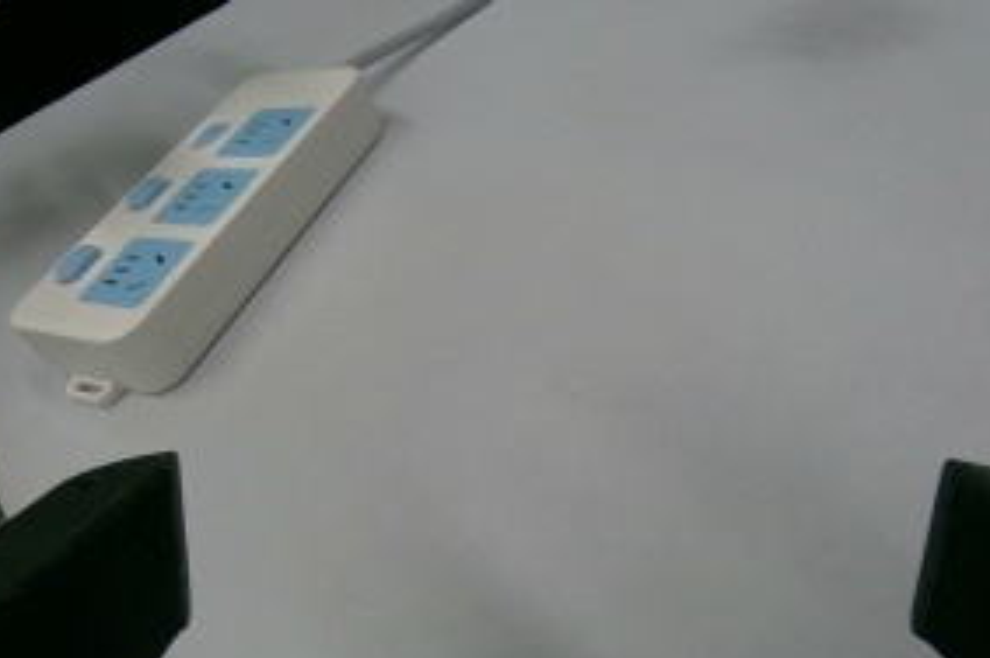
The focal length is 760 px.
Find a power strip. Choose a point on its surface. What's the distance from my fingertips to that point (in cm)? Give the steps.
Where the fingertips would meet: pixel (531, 463), depth ≈ 11.2 cm
Power strip: pixel (124, 313), depth ≈ 25.2 cm
Forward = object depth - fingertip depth = 25.2 - 11.2 = 14.0 cm
Right of the fingertips ≈ -12.4 cm
Down from the fingertips ≈ -4.2 cm
Distance = sqrt(forward^2 + right^2 + down^2) = sqrt(14.0^2 + (-12.4)^2 + (-4.2)^2) = 19.2 cm
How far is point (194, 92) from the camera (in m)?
0.443
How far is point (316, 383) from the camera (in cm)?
24.7
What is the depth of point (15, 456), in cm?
27.5
